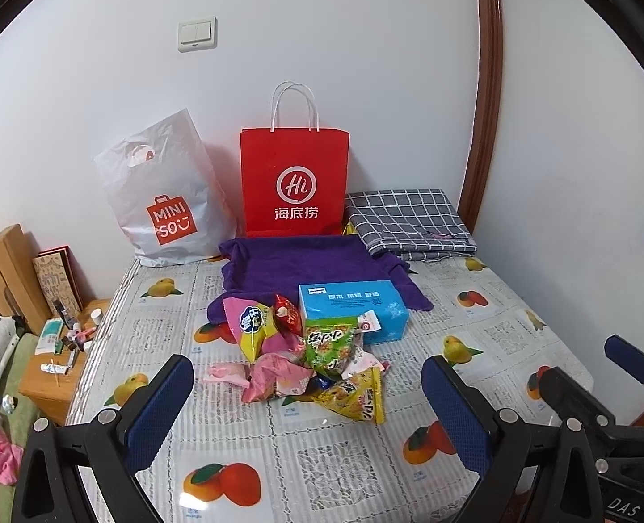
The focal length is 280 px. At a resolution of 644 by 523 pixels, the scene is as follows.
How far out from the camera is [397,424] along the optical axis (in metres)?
0.282

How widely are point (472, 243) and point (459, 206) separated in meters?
0.226

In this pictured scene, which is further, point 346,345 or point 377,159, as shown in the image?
point 377,159

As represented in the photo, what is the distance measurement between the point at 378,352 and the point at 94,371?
440mm

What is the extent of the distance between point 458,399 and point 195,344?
38.4 centimetres

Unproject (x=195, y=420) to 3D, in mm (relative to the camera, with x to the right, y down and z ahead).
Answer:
(-149, 187, 261)

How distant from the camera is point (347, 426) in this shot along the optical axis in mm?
277

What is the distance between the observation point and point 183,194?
0.468m

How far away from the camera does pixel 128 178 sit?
1.344 feet

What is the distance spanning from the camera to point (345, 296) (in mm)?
400

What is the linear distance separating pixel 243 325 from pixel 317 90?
0.543 meters

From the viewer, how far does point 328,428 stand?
0.901 feet

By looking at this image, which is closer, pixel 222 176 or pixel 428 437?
pixel 428 437

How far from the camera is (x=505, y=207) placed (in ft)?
2.235

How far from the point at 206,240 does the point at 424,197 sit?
598 mm

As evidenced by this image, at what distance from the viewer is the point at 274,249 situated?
1.970 ft

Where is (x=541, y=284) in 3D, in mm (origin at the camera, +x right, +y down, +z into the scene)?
(609, 51, 576)

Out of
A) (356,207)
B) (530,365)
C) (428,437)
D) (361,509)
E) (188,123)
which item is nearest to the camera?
(361,509)

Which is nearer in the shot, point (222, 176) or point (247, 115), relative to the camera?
point (247, 115)

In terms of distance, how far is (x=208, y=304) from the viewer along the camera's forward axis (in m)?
0.445

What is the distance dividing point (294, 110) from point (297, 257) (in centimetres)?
35.0

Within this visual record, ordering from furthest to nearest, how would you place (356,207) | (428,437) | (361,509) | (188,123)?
(356,207), (188,123), (428,437), (361,509)

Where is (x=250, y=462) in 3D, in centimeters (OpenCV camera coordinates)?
(-7.4, 21.3, 22.9)
